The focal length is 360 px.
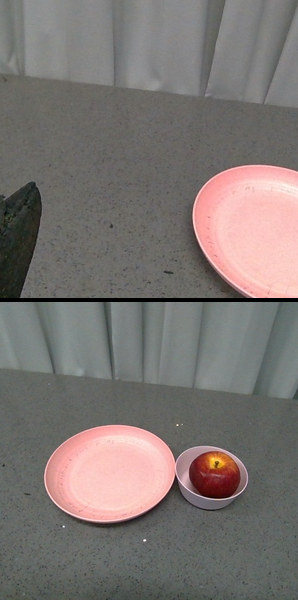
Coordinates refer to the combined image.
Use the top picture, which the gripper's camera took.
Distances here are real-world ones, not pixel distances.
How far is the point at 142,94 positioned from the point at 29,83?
10.07 inches

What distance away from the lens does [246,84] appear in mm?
737

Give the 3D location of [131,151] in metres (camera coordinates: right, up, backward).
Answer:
(-0.030, -0.004, -0.598)

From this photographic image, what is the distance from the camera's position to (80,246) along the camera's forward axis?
43.4 cm

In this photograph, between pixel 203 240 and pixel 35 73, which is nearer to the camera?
pixel 203 240

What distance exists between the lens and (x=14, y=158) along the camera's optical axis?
0.57m

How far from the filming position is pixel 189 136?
0.64 metres

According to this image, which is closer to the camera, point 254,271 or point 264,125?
point 254,271

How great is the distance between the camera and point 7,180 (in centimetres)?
52.9

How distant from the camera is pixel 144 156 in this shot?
588mm

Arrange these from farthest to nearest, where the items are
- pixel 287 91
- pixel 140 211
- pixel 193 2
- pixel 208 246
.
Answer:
pixel 287 91
pixel 193 2
pixel 140 211
pixel 208 246

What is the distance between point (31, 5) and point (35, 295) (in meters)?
0.57

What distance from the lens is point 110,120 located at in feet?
2.23

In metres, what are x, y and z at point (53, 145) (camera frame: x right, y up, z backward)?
(-0.161, 0.006, -0.605)

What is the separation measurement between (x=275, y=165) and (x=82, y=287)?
0.36m

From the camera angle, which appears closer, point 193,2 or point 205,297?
point 205,297

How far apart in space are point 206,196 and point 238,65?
33.9 centimetres

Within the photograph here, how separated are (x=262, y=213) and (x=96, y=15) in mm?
491

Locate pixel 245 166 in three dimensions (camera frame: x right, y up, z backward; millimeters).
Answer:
(141, -26, -523)

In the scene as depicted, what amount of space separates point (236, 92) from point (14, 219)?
2.326 ft

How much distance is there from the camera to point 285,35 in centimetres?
66.4

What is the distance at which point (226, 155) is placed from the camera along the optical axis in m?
0.60

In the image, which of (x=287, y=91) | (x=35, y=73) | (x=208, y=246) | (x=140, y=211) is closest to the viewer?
(x=208, y=246)
